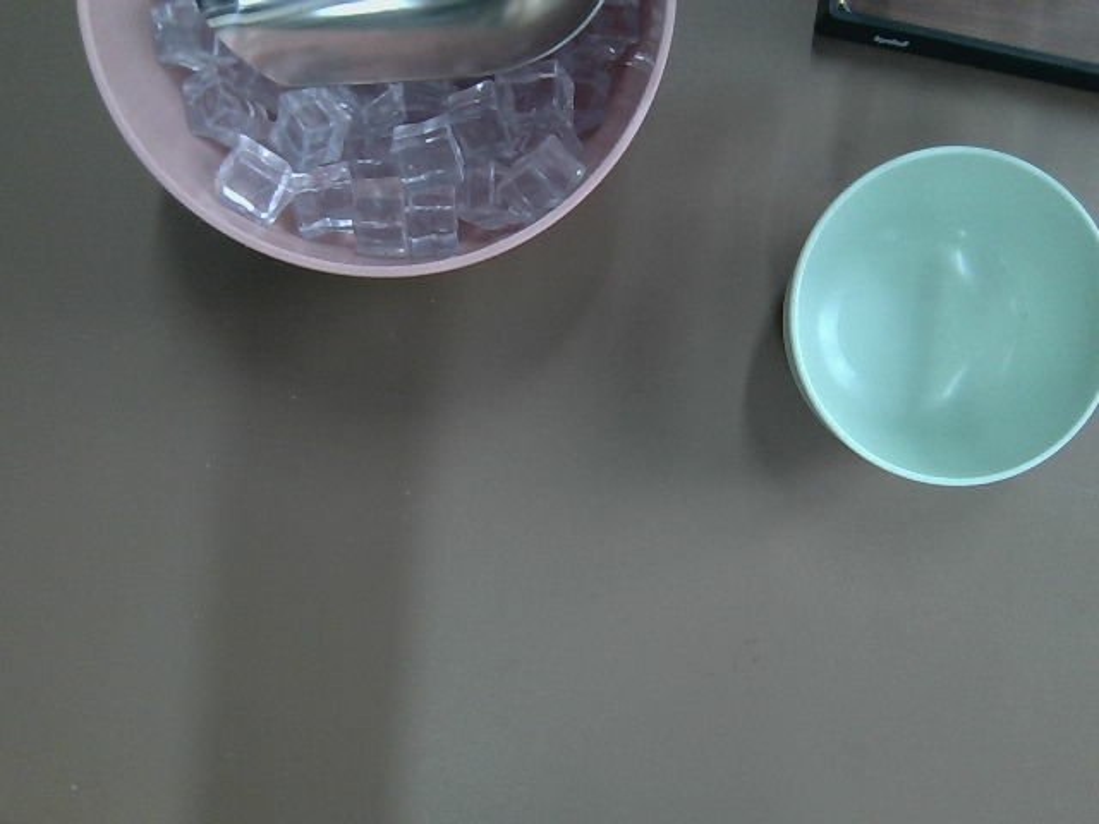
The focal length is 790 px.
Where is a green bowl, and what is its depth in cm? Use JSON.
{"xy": [945, 292], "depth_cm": 36.4}
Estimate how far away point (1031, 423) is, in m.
0.333
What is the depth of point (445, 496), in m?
0.363
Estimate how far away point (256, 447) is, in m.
0.359
